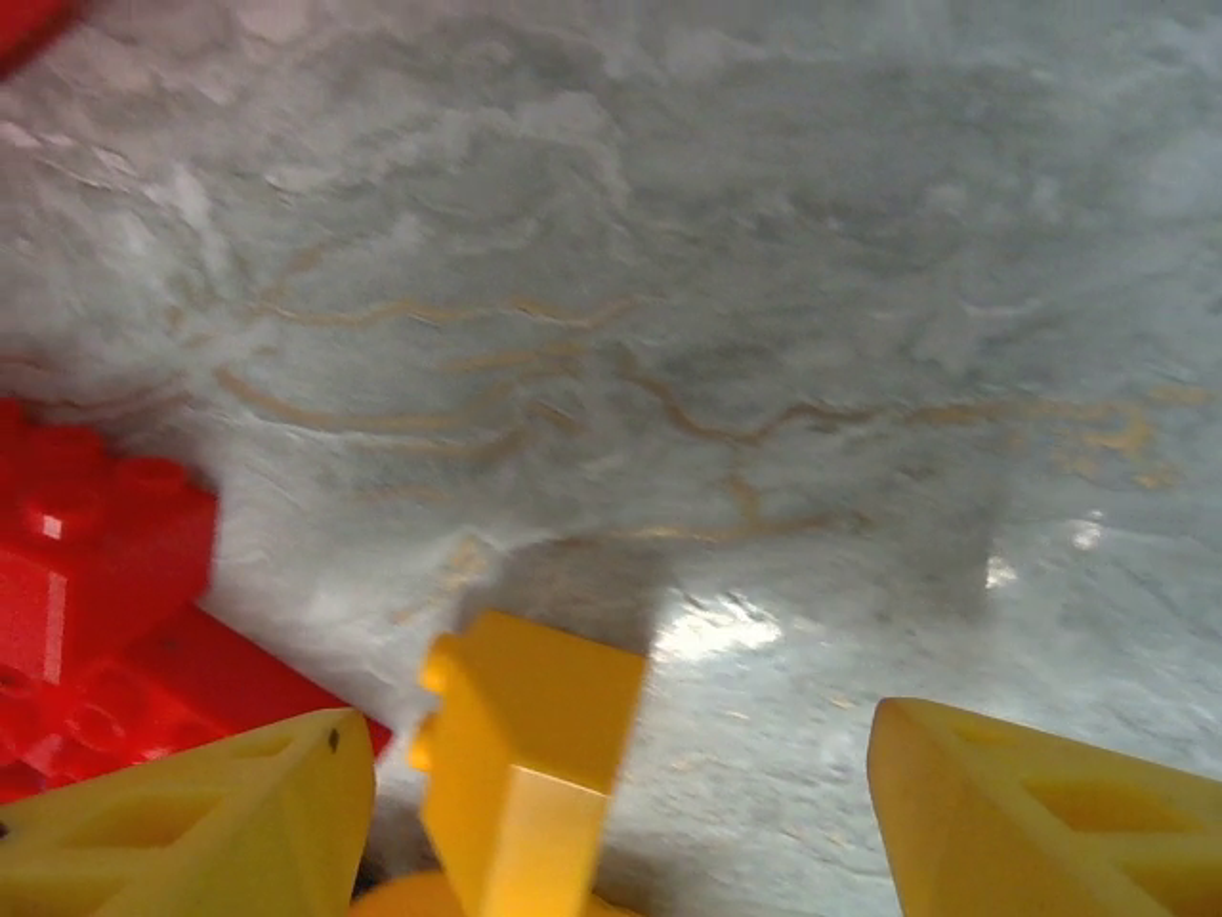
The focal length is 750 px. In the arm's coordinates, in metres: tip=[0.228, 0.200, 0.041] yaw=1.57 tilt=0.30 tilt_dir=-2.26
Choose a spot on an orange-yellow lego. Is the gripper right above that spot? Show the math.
Orange-yellow lego: at (524, 744)
Where the gripper would land: (626, 731)
Error right in the image ≈ -0.012 m
Error up in the image ≈ 0.000 m
Image right, in the arm's axes = (cos(yaw), sin(yaw)) = (cos(1.57), sin(1.57)) = (0.001, 1.000)
Image up, in the arm's axes = (-sin(yaw), cos(yaw)) = (-1.000, 0.001)
Move = error right × image right + error up × image up = -0.012 × (0.001, 1.000) + 0.000 × (-1.000, 0.001) = (0.000, -0.012) m
New position = tip + move = (0.228, 0.200) + (0.000, -0.012) = (0.228, 0.188) m
Length of the move = √(0.000² + (-0.012)²) = 0.012 m
Lined up (within 0.02 m)? 0.012 < 0.02, so yes
